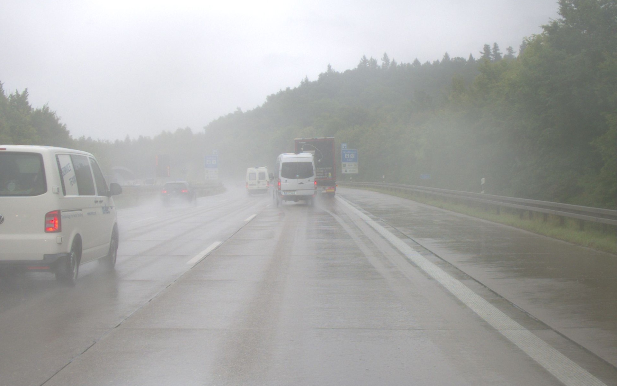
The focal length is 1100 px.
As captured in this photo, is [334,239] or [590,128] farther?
[334,239]

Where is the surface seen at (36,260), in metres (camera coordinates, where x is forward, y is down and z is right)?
(12.83, 0.83, -3.15)

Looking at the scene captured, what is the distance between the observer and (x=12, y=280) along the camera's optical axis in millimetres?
12785

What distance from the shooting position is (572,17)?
45.1 meters

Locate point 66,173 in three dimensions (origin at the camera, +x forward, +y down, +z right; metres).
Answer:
(14.15, -0.19, -3.09)

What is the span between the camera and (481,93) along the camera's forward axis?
67.8 metres

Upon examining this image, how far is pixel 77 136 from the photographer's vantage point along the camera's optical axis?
13043 millimetres

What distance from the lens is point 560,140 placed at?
46452mm

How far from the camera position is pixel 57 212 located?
43.8 feet

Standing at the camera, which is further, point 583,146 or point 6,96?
point 583,146

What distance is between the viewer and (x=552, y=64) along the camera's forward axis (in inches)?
1780

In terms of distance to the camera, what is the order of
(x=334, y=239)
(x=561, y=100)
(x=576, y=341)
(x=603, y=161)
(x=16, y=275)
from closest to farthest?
(x=576, y=341), (x=16, y=275), (x=603, y=161), (x=561, y=100), (x=334, y=239)

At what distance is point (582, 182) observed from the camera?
4225cm

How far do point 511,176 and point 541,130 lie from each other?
8757 millimetres

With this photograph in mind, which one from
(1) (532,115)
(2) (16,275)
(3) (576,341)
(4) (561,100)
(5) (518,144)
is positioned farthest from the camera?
(5) (518,144)

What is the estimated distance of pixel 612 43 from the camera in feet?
129

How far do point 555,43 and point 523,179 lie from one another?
20.8 feet

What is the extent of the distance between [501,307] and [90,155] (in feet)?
21.6

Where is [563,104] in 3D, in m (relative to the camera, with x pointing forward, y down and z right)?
(48.70, -3.72, 11.39)

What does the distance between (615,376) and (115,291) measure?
671 centimetres

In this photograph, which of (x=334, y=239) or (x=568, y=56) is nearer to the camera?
(x=568, y=56)

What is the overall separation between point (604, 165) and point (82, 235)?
109 ft

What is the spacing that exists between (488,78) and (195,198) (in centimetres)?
2009
